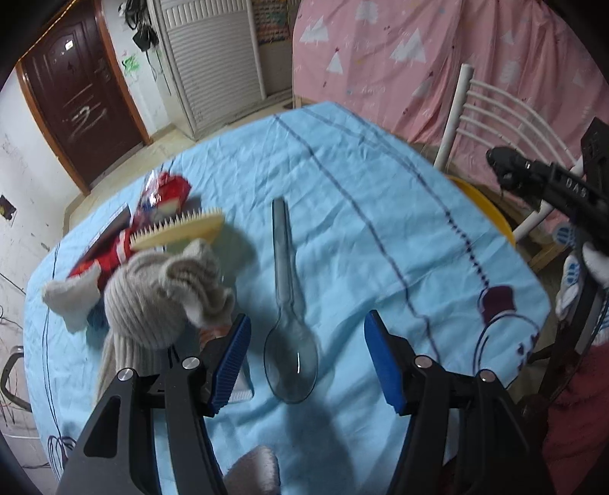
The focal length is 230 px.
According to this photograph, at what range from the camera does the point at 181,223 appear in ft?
0.477

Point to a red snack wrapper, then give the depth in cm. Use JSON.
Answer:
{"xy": [164, 194], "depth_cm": 17.3}

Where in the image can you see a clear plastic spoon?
[284, 267]

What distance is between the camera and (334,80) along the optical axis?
1.113m

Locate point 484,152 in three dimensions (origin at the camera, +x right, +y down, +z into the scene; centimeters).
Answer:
(88.5, -53.2, 81.2)

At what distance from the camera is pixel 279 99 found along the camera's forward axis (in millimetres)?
1884

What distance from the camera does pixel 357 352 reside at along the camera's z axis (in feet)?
0.417

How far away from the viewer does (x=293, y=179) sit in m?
0.206

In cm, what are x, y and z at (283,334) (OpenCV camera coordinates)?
(-1.3, 4.5, 13.7)

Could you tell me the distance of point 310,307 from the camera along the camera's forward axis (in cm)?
14.5

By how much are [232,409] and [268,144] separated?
0.816 feet

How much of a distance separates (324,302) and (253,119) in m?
2.062

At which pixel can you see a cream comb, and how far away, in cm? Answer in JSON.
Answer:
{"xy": [179, 230], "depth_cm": 14.5}

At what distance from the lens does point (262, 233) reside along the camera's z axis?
0.578ft

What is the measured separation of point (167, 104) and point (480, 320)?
2.433 m

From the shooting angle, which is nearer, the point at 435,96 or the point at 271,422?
the point at 271,422

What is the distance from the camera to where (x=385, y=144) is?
23.3 cm

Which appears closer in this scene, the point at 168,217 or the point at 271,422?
the point at 271,422

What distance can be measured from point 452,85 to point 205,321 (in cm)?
132.7

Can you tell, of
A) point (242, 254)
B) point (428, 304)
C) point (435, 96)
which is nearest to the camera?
point (428, 304)

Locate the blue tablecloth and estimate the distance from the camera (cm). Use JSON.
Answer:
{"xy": [343, 183], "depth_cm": 20.1}
